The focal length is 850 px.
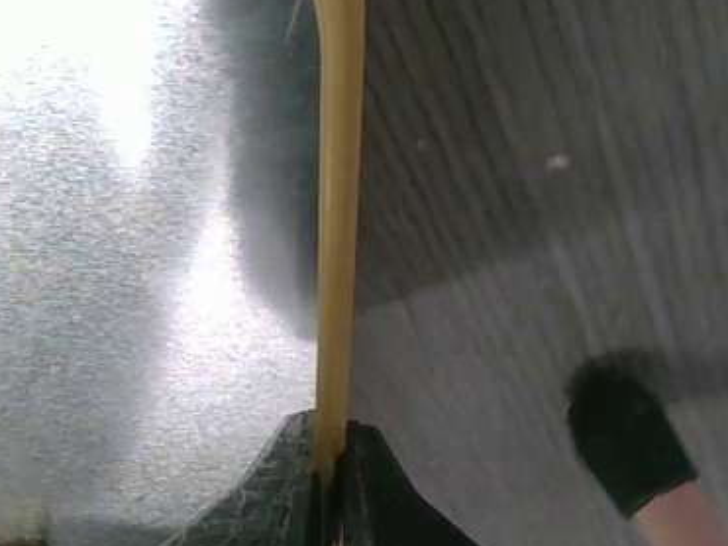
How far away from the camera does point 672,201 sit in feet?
0.51

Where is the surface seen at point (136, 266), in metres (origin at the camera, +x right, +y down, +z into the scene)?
(-0.043, -0.001, 0.160)

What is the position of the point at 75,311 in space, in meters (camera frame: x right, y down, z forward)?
(-0.057, 0.008, 0.165)

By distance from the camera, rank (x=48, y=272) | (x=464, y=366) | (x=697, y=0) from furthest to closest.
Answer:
(x=464, y=366), (x=48, y=272), (x=697, y=0)

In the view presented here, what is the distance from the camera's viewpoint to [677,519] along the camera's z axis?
0.17 m

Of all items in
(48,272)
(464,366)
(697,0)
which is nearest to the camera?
(697,0)

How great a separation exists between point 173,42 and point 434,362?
0.08 meters

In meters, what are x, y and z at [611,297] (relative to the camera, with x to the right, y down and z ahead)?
(0.049, 0.005, 0.170)

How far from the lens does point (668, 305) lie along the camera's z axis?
17.1 cm

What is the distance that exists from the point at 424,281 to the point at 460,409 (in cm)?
3.7

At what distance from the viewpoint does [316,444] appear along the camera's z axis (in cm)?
11.9

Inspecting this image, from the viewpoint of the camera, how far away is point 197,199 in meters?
0.15

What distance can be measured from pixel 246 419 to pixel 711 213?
10.3 centimetres

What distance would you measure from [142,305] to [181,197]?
27 mm

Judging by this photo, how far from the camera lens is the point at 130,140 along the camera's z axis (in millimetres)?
144

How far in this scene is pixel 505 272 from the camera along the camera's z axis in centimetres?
16.5

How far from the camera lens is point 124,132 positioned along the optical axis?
143 millimetres

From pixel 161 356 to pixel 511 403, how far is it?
3.01 inches

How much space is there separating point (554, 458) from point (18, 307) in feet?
0.41

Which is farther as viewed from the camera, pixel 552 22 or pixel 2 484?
pixel 2 484

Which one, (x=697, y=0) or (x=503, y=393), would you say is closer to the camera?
(x=697, y=0)

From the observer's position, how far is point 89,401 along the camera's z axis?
0.18 m
